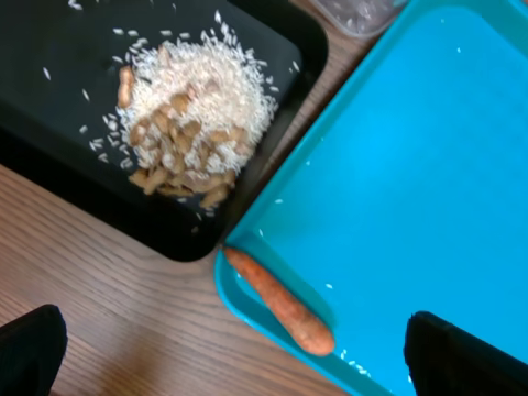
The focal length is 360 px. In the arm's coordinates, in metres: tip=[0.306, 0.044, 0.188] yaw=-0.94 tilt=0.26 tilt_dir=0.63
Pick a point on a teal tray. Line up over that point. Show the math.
Teal tray: at (417, 213)
Where the gripper would land: (235, 198)
Offset right in the image ≈ 0.145 m
Offset up in the image ≈ -0.013 m
Image right, in the arm's axes = (cos(yaw), sin(yaw)) = (cos(-0.94), sin(-0.94)) = (0.590, -0.808)
Image up, in the arm's axes = (-sin(yaw), cos(yaw)) = (0.808, 0.590)
Move = offset right × image right + offset up × image up = 0.145 × (0.590, -0.808) + (-0.013) × (0.808, 0.590) = (0.075, -0.125) m
New position = tip + move = (0.306, 0.044) + (0.075, -0.125) = (0.381, -0.081) m
Length of the move = √(0.075² + (-0.125)²) = 0.146 m
Lined up before moving (within 0.02 m)? 0.146 ≥ 0.02, so no
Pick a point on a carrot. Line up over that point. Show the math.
Carrot: at (305, 326)
Where the gripper would land: (235, 198)
Offset right in the image ≈ 0.055 m
Offset up in the image ≈ -0.099 m
Image right, in the arm's axes = (cos(yaw), sin(yaw)) = (cos(-0.94), sin(-0.94)) = (0.590, -0.808)
Image up, in the arm's axes = (-sin(yaw), cos(yaw)) = (0.808, 0.590)
Move = offset right × image right + offset up × image up = 0.055 × (0.590, -0.808) + (-0.099) × (0.808, 0.590) = (-0.048, -0.103) m
New position = tip + move = (0.306, 0.044) + (-0.048, -0.103) = (0.258, -0.059) m
Length of the move = √((-0.048)² + (-0.103)²) = 0.114 m
Lined up before moving (within 0.02 m)? 0.114 ≥ 0.02, so no
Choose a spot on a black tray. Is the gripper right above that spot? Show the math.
Black tray: at (9, 37)
Where the gripper would land: (235, 198)
Offset right in the image ≈ -0.167 m
Offset up in the image ≈ 0.117 m
Image right, in the arm's axes = (cos(yaw), sin(yaw)) = (cos(-0.94), sin(-0.94)) = (0.590, -0.808)
Image up, in the arm's axes = (-sin(yaw), cos(yaw)) = (0.808, 0.590)
Move = offset right × image right + offset up × image up = -0.167 × (0.590, -0.808) + 0.117 × (0.808, 0.590) = (-0.004, 0.204) m
New position = tip + move = (0.306, 0.044) + (-0.004, 0.204) = (0.302, 0.248) m
Length of the move = √((-0.004)² + 0.204²) = 0.204 m
Lined up (within 0.02 m)? 0.204 ≥ 0.02, so no
